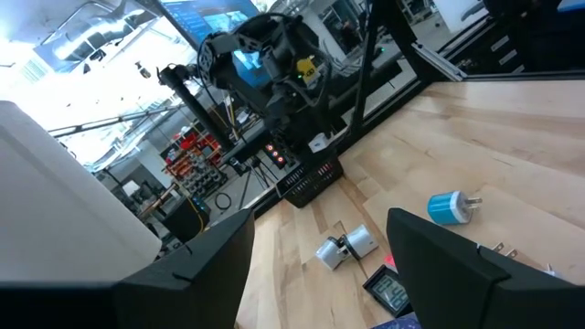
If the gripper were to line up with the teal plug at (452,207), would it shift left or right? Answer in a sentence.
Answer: From the hand's current position, the teal plug at (452,207) is to the right.
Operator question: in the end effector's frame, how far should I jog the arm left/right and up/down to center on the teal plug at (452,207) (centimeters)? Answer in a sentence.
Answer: Aligning the claw with the teal plug at (452,207) in the gripper frame takes 15.3 cm right and 8.9 cm down.
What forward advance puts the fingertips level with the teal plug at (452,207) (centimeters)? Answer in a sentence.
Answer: The along-axis distance from the fingertips to the teal plug at (452,207) works out to 17.9 cm.
